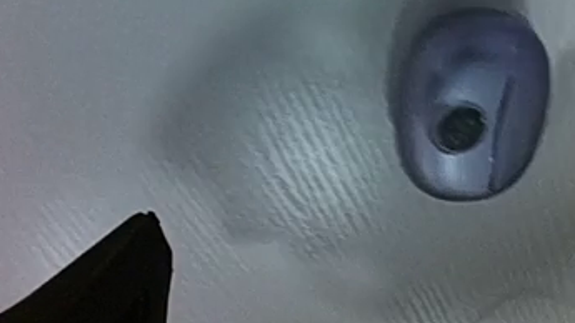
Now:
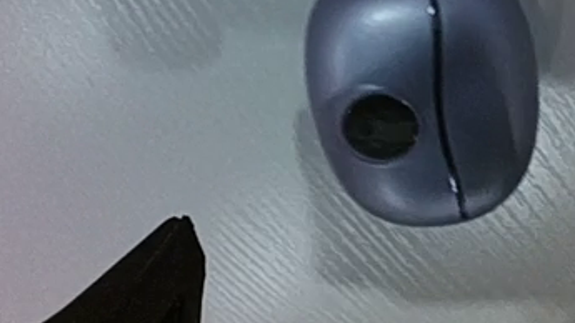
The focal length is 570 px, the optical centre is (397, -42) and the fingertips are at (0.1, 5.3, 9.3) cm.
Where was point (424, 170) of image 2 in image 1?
[476, 161]
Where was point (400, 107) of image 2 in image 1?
[479, 118]
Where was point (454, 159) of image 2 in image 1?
[496, 155]
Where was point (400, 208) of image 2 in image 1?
[452, 187]
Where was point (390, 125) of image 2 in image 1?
[468, 129]
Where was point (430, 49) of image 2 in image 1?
[503, 83]
